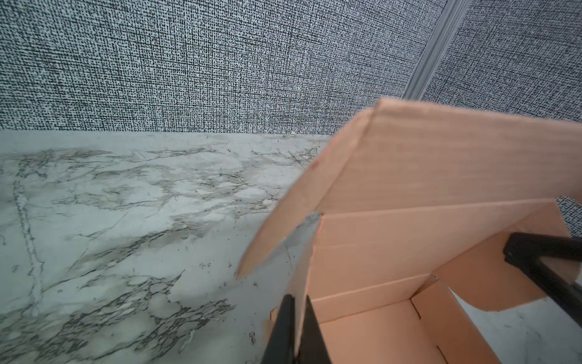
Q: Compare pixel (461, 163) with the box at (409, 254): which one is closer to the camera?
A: pixel (461, 163)
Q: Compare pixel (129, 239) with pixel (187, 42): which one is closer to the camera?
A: pixel (129, 239)
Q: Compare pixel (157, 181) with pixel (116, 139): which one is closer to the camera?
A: pixel (157, 181)
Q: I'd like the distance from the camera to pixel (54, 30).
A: 29.7 centimeters
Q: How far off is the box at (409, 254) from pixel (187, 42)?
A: 43.2 centimeters
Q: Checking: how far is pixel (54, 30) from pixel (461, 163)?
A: 48.2 centimeters
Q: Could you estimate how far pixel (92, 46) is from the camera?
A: 32.0 centimeters
